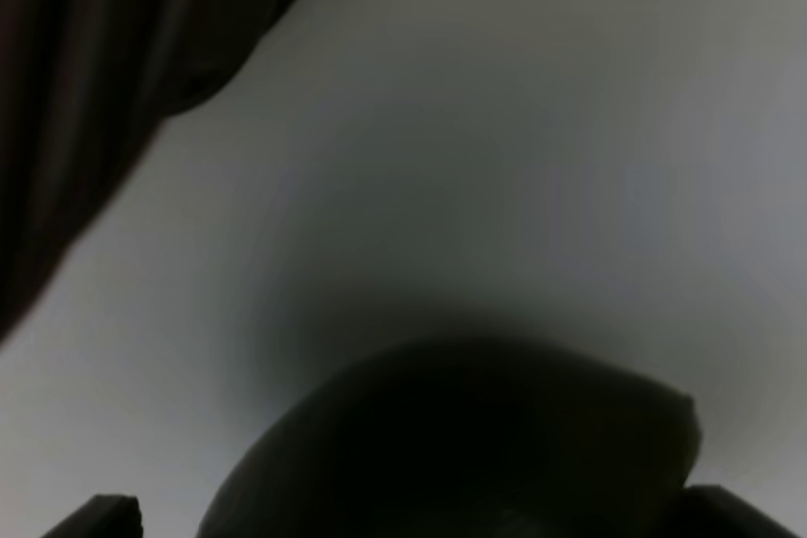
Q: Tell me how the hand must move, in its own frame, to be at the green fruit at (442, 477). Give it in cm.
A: 0.4 centimeters right / 2.1 centimeters up / 2.0 centimeters back
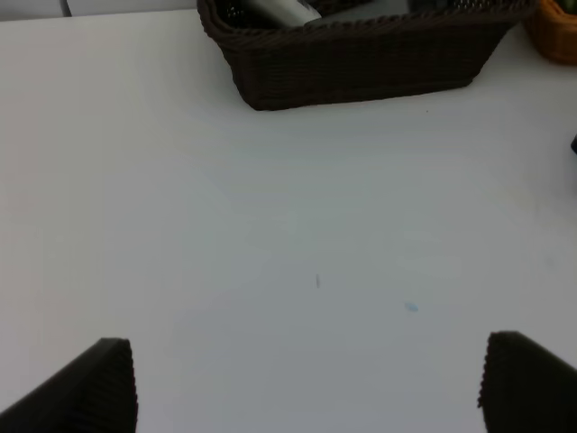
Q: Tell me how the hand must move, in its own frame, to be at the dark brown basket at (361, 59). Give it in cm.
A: 6.0 centimeters right / 1.5 centimeters up / 41.4 centimeters forward
